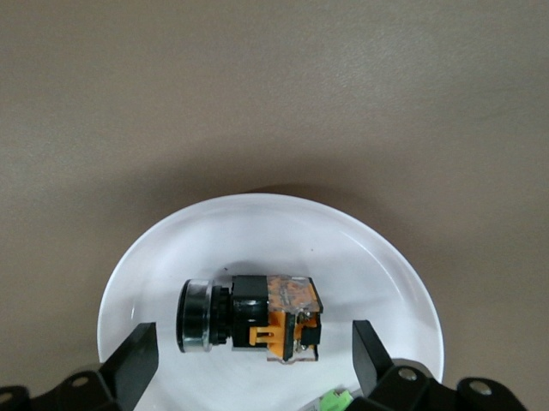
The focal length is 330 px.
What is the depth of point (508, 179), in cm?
16.3
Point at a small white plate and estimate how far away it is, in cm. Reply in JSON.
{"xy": [221, 237], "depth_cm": 17.8}
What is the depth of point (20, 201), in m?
0.19
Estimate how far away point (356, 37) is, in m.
0.15
